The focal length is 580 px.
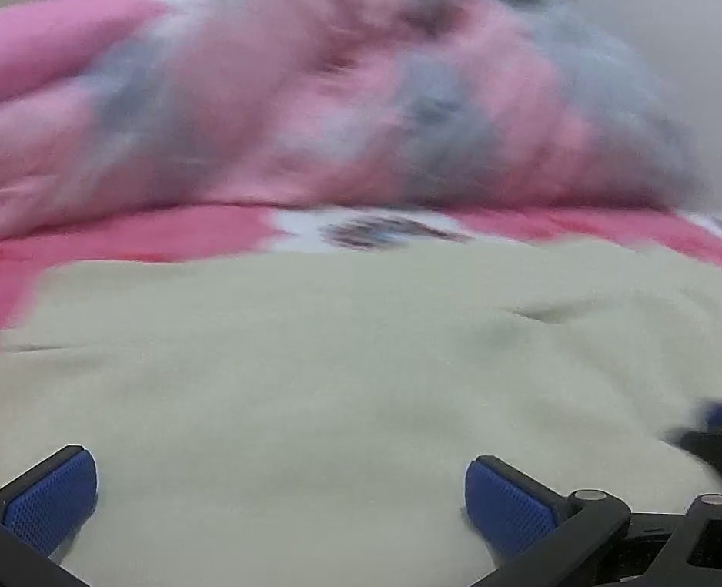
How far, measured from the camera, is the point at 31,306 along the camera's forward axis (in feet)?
0.784

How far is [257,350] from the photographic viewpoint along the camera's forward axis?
21.5cm

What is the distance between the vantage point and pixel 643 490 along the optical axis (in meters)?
0.151

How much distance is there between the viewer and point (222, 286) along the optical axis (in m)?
0.264

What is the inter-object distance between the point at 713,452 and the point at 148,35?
25.43 inches

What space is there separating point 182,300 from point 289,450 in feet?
0.359

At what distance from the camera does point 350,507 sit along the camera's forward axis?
0.497 ft

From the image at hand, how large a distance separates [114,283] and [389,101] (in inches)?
17.10

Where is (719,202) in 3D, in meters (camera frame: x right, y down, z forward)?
(1.073, -0.276, 1.460)

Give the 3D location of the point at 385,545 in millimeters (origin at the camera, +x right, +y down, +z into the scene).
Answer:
(8, 64, 139)

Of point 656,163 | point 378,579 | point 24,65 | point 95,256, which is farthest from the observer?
point 656,163

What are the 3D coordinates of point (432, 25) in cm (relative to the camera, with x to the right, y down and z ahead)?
(11.0, -37.4, 74.4)

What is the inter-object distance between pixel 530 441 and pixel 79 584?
0.483 feet

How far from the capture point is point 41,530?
96mm

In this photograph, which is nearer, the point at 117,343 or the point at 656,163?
the point at 117,343

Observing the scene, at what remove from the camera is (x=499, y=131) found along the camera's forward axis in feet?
2.043

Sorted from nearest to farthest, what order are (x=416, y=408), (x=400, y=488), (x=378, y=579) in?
(x=378, y=579), (x=400, y=488), (x=416, y=408)

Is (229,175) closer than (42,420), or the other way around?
(42,420)

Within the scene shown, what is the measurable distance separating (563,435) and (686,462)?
4.5 centimetres

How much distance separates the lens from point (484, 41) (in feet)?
2.216

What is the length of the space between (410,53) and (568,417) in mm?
614

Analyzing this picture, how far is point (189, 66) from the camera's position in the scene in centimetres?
54.0

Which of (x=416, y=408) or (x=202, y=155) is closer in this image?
(x=416, y=408)
